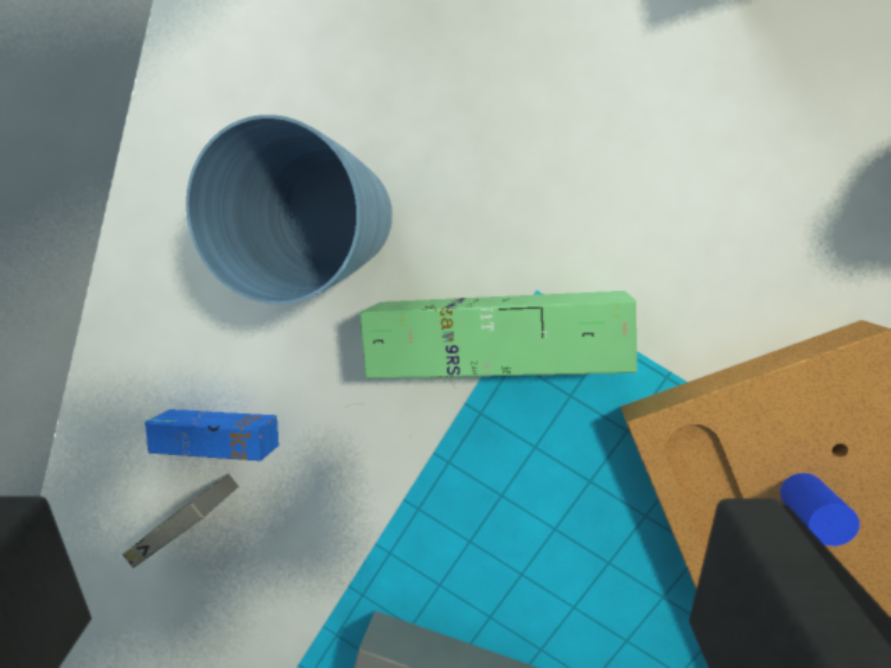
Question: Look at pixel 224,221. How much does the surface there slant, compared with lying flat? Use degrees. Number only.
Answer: 85

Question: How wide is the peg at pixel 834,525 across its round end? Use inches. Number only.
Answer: 0.7

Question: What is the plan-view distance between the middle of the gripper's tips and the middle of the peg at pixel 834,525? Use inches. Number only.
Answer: 5.8

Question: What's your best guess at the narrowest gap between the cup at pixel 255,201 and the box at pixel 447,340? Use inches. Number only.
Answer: 0.6

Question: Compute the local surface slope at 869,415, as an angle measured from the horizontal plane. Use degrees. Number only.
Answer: 0

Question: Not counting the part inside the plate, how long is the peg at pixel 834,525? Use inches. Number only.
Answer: 1.1

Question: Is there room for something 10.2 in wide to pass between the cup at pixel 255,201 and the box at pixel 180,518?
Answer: no

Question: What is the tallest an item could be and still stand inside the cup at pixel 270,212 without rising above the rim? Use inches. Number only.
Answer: 2.8

